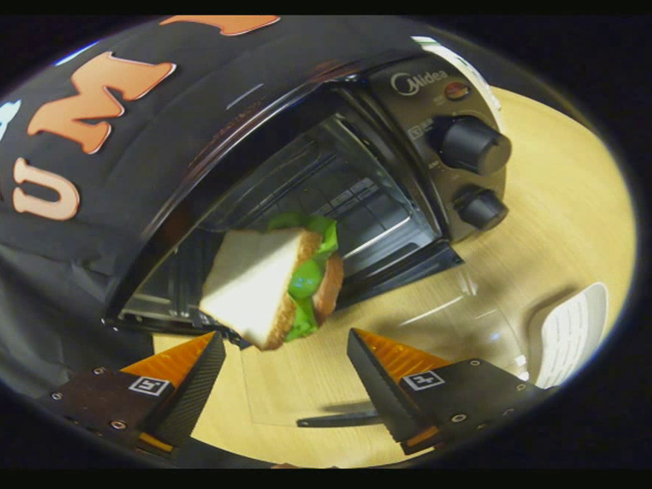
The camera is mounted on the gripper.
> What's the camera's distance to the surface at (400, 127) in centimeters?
8.5
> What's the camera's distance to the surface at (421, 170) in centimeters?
10.9
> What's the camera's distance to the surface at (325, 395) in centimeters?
19.7
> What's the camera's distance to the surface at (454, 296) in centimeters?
17.6
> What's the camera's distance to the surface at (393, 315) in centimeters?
20.2
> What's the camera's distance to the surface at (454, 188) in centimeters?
12.3
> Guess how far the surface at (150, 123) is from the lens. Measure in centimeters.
33.0
